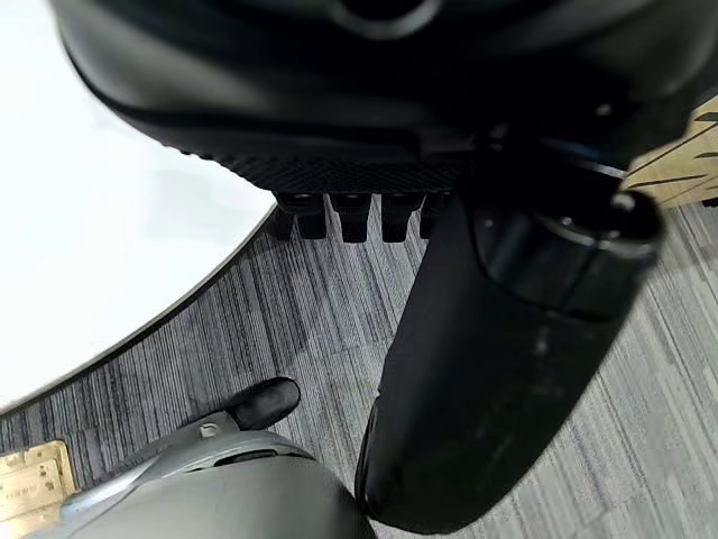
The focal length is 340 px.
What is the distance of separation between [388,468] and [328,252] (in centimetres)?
64.9

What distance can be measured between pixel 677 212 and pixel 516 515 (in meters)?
1.106

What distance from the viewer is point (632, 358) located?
864mm

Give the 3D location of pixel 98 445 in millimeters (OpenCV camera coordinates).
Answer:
(-429, 251, 524)

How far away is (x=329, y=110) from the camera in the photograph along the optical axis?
0.166 feet

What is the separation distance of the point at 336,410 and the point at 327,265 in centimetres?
28.0

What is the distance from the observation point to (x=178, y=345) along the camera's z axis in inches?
22.91

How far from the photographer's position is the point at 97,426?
53.0cm

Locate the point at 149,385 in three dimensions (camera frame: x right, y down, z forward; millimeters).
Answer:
(-371, 169, 560)

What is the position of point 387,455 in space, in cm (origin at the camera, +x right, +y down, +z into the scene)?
(0.3, 3.6, 7.2)

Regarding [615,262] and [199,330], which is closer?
[615,262]

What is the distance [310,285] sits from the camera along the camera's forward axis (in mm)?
673

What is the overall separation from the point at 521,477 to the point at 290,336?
1.977 ft

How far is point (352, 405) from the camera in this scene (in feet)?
2.076

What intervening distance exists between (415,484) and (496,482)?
0.016 metres

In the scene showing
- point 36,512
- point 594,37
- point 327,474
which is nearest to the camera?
point 594,37

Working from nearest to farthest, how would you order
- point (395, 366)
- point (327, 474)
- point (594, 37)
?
point (594, 37) < point (395, 366) < point (327, 474)

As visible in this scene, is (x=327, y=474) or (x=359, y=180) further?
(x=327, y=474)

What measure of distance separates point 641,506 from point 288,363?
0.828 meters

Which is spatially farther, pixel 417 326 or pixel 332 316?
pixel 332 316

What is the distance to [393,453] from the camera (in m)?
0.070

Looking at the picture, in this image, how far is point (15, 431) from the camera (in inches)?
19.76

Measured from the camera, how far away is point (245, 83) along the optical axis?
0.048 meters
